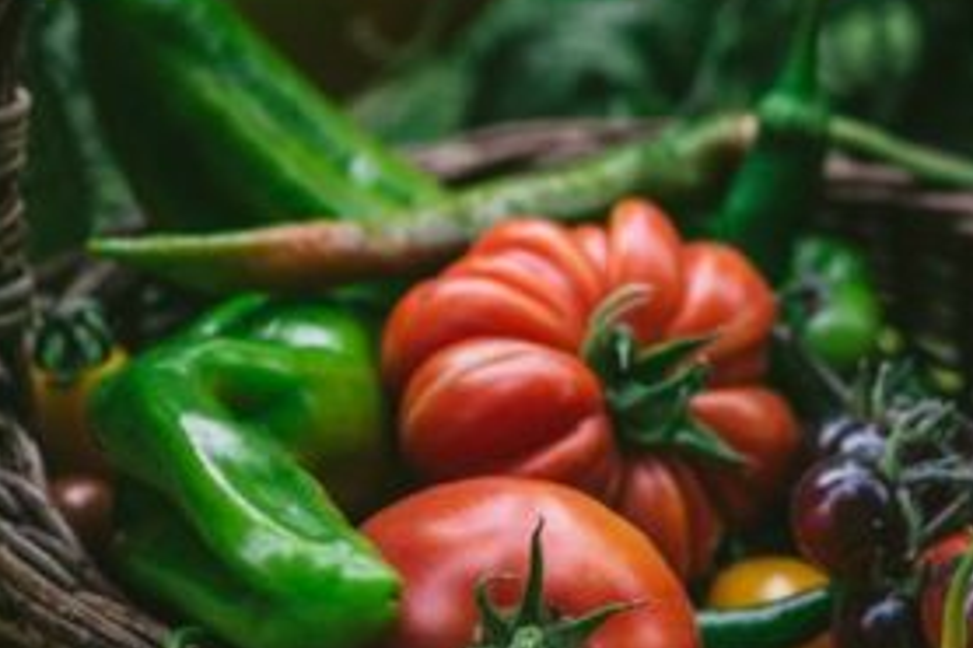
Can you estimate how long the ripe tomato with calyx @ x=600, y=373 is? Use cm. Digits only.
8.4

Please give distance of the ripe tomato with calyx @ x=600, y=373 from the long green chili pepper @ x=523, y=194. Use cm. Digits only.
8.1

